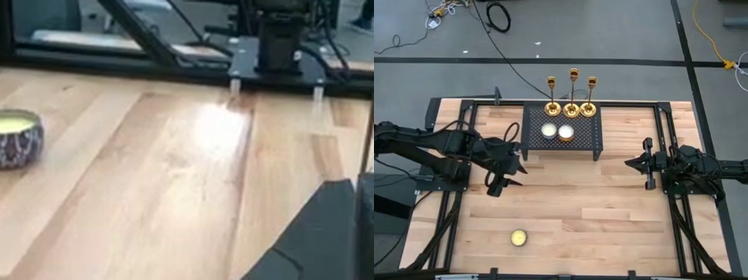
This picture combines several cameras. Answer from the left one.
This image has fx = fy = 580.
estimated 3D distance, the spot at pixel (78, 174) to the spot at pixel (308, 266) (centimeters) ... 47.6
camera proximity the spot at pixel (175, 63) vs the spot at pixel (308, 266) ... spot at pixel (308, 266)
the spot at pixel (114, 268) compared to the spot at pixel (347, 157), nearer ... spot at pixel (114, 268)
